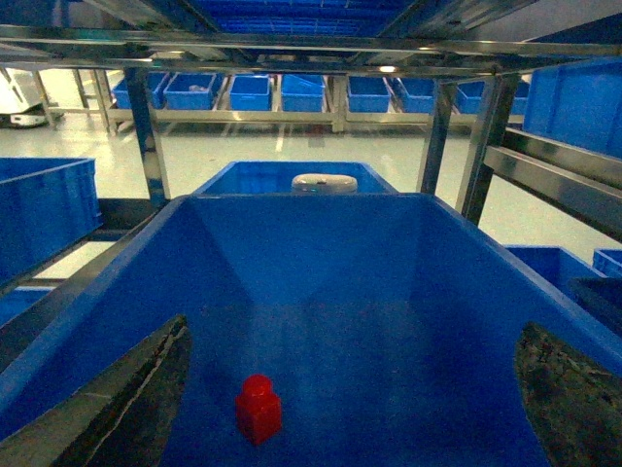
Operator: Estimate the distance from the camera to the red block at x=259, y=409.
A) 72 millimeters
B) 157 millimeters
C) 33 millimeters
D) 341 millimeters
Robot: D
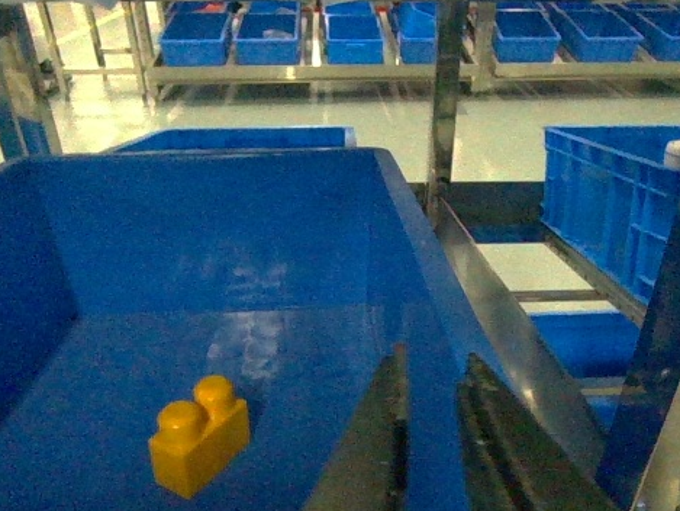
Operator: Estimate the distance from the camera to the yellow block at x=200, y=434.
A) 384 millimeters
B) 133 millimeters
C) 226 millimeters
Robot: A
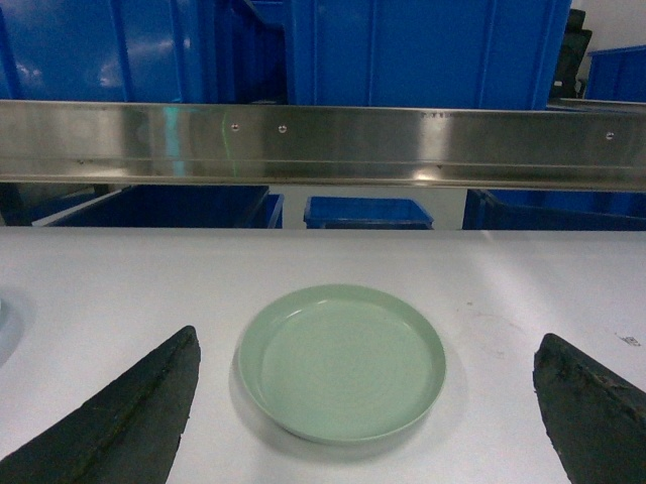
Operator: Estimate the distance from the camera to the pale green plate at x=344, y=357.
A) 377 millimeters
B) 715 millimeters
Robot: A
